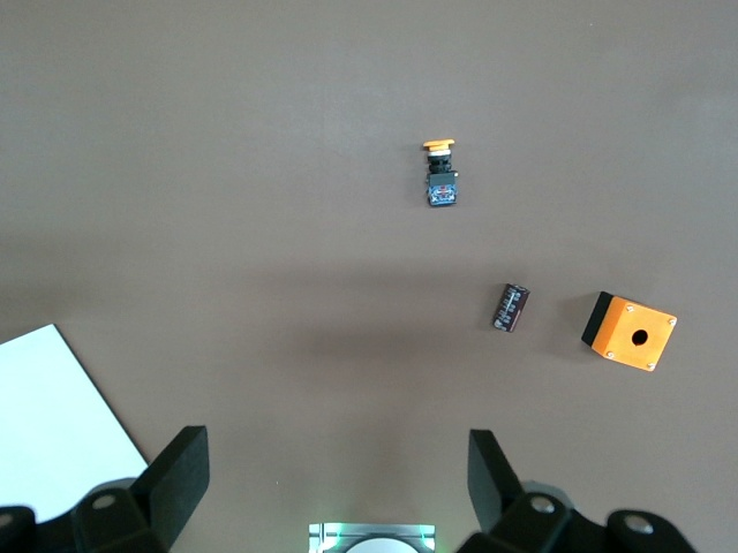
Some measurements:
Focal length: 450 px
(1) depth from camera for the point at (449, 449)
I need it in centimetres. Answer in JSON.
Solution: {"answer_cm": 67.1}
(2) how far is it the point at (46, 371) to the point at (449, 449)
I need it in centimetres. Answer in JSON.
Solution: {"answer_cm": 56.8}
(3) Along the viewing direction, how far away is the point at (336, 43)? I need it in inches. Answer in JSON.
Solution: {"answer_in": 21.5}
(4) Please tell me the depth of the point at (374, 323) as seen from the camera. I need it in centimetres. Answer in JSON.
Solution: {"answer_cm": 62.7}
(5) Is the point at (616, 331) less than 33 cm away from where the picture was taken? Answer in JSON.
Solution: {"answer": false}
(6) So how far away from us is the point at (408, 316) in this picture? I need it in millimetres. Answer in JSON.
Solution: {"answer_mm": 625}
